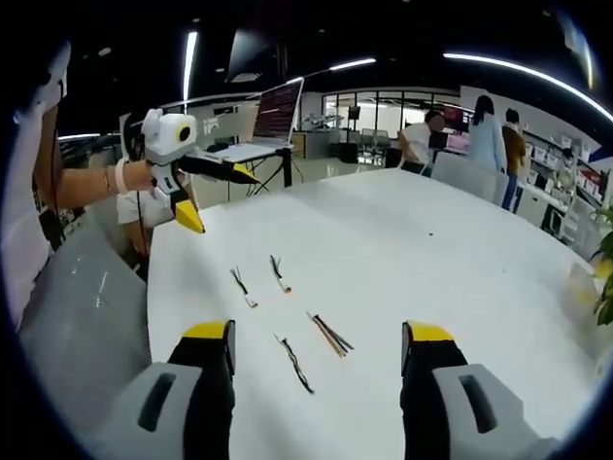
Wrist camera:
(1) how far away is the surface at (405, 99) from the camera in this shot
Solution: 407.6 centimetres
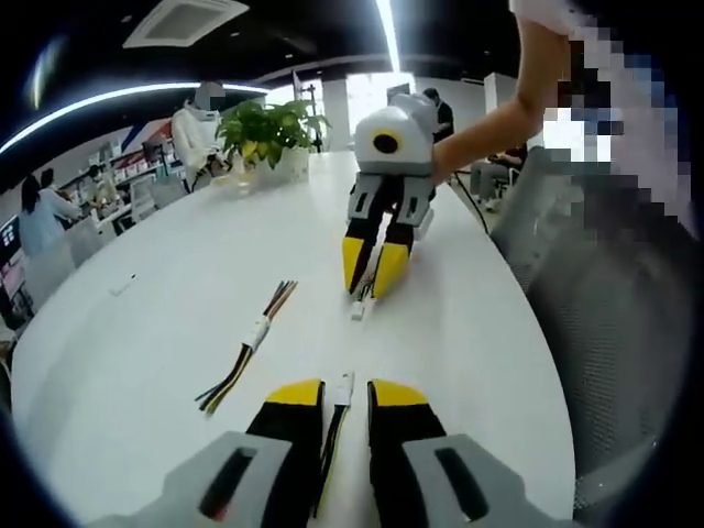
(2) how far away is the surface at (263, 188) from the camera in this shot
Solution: 68.5 centimetres
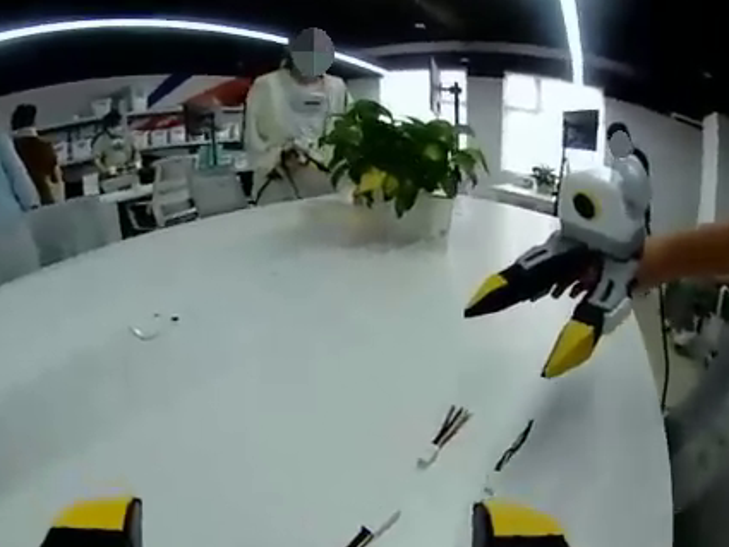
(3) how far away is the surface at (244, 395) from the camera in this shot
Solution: 29.9 centimetres
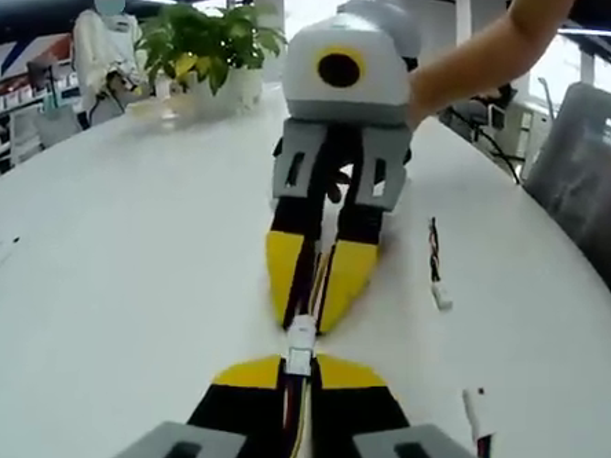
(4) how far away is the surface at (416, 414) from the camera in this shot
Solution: 10.0 centimetres
